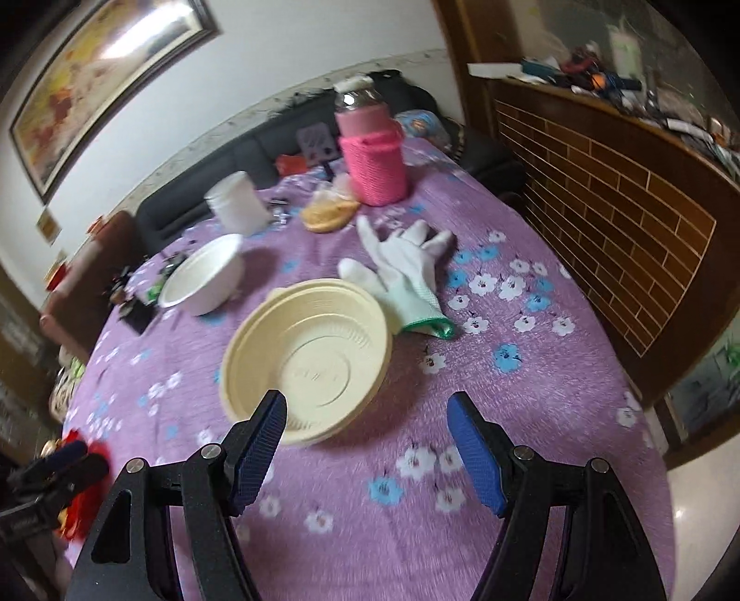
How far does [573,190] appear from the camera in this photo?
0.63m

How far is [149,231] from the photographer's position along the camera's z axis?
4.275 ft

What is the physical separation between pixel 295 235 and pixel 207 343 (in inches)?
8.14

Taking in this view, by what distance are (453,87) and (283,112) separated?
39.01 inches

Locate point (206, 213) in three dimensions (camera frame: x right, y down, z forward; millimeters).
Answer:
(-868, -579, 1305)

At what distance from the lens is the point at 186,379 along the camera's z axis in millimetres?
299

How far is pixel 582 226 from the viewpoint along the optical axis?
66.3 cm

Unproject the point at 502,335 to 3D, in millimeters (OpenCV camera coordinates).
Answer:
(111, 13, 211)

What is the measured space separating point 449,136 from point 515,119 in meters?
0.30

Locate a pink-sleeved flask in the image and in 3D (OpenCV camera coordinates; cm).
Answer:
[372, 157], at (0.9, -20.9, 32.5)

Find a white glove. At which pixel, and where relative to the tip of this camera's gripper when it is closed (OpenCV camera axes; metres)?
[402,272], offset (0.034, -0.080, 0.136)

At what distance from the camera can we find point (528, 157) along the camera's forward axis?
0.80m

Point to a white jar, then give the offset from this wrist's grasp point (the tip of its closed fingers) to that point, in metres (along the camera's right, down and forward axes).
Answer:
[236, 201], offset (-0.219, -0.234, 0.284)

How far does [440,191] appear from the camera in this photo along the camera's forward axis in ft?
1.10

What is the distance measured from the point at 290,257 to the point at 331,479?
292 millimetres

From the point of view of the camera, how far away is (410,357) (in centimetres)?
23.2

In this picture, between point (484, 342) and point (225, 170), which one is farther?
point (225, 170)

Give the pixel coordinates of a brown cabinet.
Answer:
[625, 240]

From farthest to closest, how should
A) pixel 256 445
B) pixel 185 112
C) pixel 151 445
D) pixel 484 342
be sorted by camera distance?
pixel 185 112 → pixel 151 445 → pixel 484 342 → pixel 256 445

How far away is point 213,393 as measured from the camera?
27.2 cm

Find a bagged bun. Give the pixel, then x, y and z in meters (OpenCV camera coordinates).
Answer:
(328,210), at (-0.052, -0.151, 0.375)

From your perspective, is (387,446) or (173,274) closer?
(387,446)
